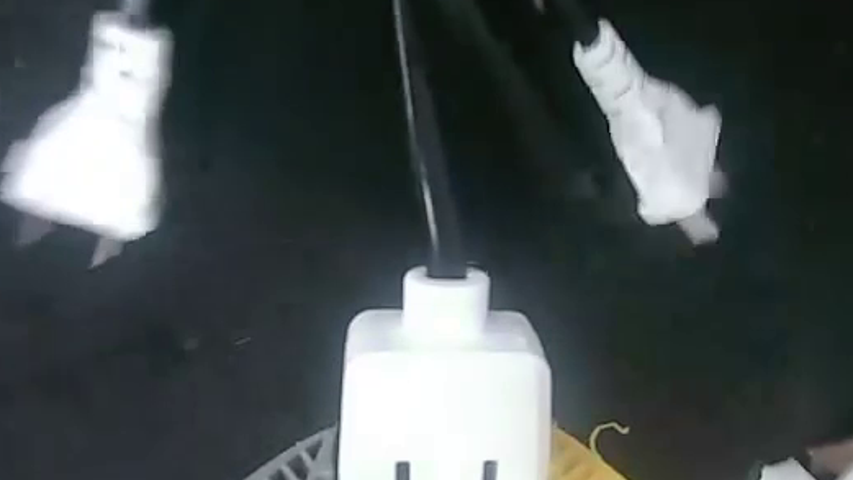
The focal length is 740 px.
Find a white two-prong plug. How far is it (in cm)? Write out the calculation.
Position in the image: (665, 138)
Opposite edges: (616, 148), (712, 107)
Apparent size = √((712 - 616)² + (148 - 107)²) = 104 px
Real size ≈ 2.3 cm
Depth = focal length · real size / apparent size = 740 · 2.3 / 104 = 16.4 cm
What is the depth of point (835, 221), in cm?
18.7
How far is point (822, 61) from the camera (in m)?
0.167
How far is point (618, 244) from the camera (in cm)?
18.3
